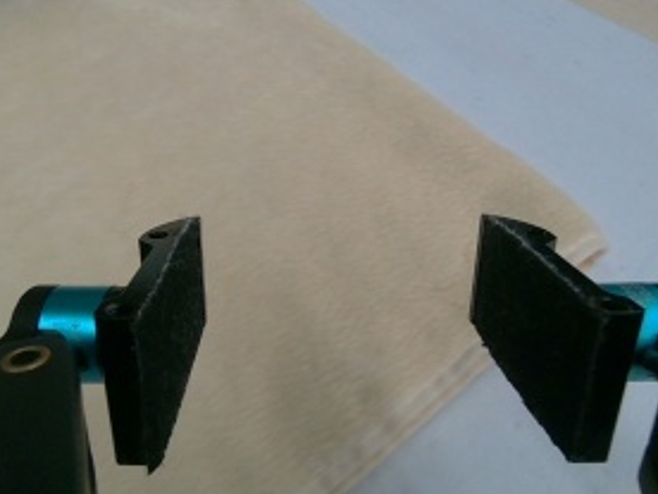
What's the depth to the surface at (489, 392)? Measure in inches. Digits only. 7.2
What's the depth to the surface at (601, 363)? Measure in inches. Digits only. 2.9
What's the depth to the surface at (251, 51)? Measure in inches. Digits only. 10.8
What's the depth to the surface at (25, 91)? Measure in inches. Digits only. 10.3
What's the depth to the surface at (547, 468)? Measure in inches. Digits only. 6.7
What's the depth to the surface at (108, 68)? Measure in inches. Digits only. 10.6
